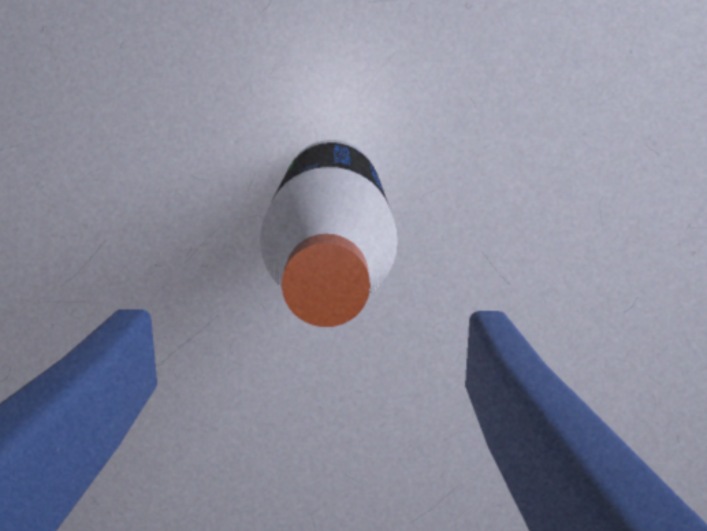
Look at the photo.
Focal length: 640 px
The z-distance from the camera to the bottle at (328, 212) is 24.0 cm.
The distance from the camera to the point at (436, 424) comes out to 44.2 cm.
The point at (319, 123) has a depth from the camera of 38.0 cm.
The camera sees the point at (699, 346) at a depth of 42.8 cm.
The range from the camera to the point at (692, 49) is 37.2 cm.
